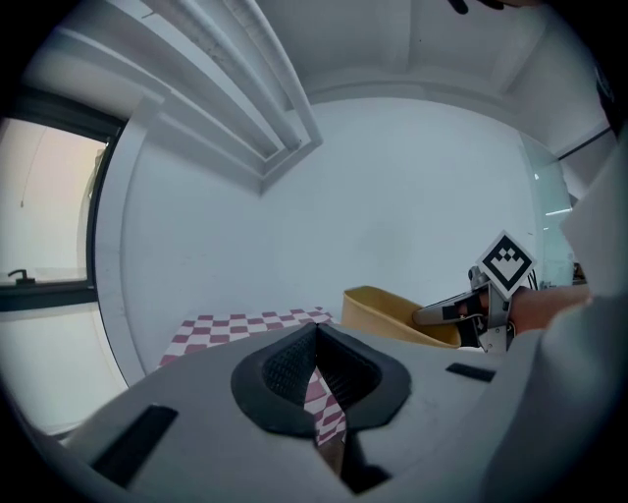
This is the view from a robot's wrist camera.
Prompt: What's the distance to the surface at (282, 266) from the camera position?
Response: Roughly 110.1 centimetres.

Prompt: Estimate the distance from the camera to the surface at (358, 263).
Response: Roughly 92.7 centimetres.

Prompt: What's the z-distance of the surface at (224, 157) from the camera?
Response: Roughly 79.6 centimetres.

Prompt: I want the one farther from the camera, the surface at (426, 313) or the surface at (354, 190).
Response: The surface at (354, 190).

